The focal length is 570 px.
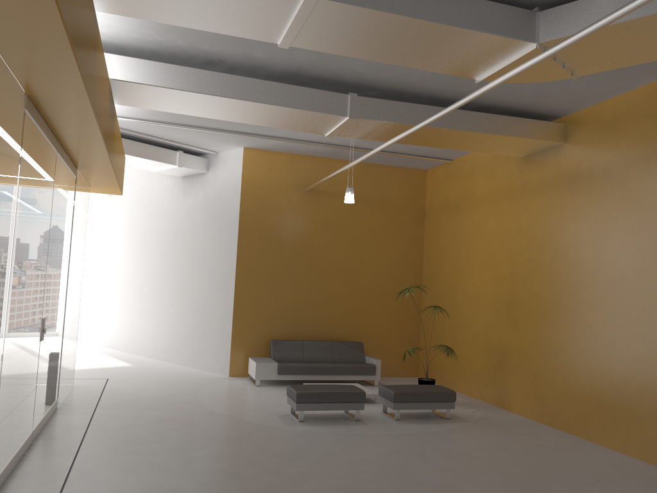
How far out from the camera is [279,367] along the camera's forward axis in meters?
10.2

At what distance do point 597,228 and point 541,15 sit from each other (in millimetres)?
3494

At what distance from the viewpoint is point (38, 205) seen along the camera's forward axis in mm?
5538

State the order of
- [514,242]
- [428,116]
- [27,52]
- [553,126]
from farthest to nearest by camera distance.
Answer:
[514,242] → [553,126] → [428,116] → [27,52]

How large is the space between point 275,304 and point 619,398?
251 inches

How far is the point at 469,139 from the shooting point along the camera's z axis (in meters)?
8.23

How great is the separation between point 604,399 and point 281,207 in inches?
264

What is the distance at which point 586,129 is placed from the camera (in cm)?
790

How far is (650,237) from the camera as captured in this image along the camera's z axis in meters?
6.74

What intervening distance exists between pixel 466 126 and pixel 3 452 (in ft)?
21.3

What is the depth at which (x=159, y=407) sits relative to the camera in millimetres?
8089

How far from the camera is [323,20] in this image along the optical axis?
4895 millimetres

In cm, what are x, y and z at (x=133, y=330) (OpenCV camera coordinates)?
(-466, 200, 1357)

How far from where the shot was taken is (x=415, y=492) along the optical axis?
5.21 metres

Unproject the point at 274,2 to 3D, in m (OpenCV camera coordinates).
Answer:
(-0.43, -1.98, 4.62)

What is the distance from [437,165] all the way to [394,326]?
3.52 m

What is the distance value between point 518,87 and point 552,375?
13.3 feet

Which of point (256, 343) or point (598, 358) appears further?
point (256, 343)

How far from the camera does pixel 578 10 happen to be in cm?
489

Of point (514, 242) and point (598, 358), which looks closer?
point (598, 358)

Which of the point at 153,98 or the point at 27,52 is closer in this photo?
the point at 27,52

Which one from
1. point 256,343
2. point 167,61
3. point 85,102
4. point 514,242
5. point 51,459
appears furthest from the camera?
point 256,343

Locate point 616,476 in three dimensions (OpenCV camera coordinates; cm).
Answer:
(304, 242, 599)
